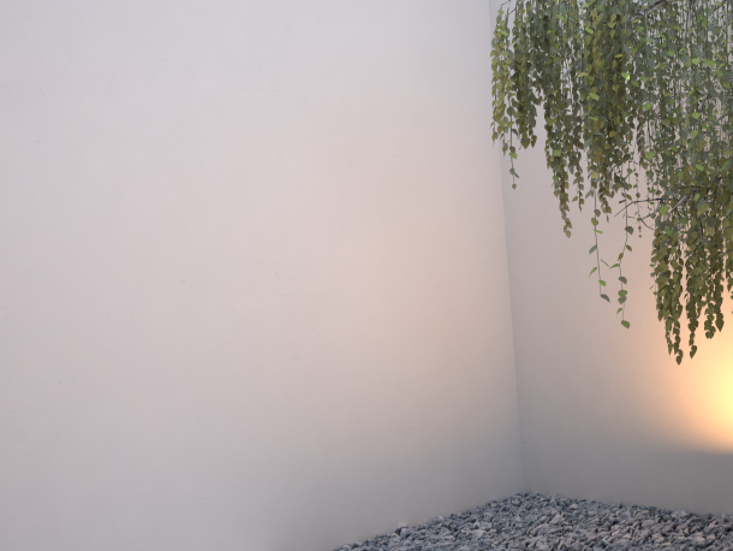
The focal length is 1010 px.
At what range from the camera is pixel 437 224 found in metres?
5.11

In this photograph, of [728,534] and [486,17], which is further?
[486,17]

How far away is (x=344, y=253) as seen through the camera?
15.8 ft

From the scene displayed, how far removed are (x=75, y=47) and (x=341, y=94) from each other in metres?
1.13

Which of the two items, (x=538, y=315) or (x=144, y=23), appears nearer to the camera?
(x=144, y=23)

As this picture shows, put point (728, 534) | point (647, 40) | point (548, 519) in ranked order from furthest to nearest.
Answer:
1. point (548, 519)
2. point (728, 534)
3. point (647, 40)

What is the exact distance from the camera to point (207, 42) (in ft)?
14.8

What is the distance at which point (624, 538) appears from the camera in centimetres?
410

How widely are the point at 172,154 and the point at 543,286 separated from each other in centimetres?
187

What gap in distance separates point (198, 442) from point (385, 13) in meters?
2.14

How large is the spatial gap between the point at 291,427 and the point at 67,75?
5.37ft

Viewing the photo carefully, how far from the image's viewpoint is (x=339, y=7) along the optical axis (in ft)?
16.0

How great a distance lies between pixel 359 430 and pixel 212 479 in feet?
2.34

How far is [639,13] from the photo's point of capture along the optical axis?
9.64ft

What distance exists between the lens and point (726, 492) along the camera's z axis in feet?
13.9

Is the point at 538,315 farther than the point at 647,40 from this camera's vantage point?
Yes

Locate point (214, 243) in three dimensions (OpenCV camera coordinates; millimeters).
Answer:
(-594, -124, 4467)

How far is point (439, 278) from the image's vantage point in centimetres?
510

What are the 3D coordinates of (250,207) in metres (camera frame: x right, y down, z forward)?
(-0.47, -0.28, 4.57)

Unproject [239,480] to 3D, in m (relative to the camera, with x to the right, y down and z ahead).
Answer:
(-0.49, 0.86, 4.45)

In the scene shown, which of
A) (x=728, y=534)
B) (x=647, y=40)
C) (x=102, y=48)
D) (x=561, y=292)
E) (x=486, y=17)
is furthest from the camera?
(x=486, y=17)

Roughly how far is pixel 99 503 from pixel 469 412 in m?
1.79

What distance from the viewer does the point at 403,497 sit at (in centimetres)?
490
